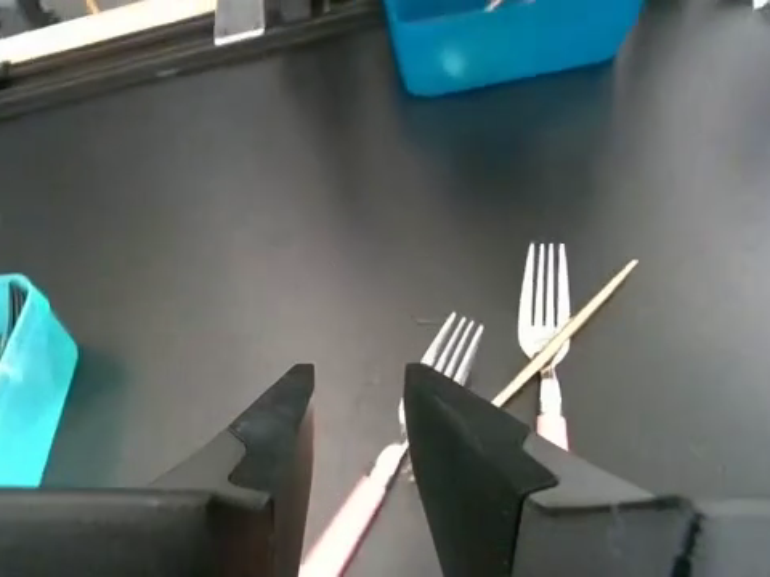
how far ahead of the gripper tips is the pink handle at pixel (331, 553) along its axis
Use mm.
About 97 mm along the axis.
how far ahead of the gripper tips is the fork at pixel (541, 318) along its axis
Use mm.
About 177 mm along the axis.
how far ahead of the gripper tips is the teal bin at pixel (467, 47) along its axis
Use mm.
About 328 mm along the axis.
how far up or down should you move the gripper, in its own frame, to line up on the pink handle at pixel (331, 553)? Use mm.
It's 149 mm down.
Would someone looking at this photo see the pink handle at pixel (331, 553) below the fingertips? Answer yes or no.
Yes.
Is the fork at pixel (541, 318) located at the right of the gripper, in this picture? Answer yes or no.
yes
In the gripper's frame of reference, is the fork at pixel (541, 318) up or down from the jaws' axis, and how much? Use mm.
Move 58 mm down.
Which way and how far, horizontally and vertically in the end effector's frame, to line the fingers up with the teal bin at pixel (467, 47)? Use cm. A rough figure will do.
Move 11 cm right and 10 cm up.
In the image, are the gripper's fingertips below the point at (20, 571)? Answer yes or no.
No.
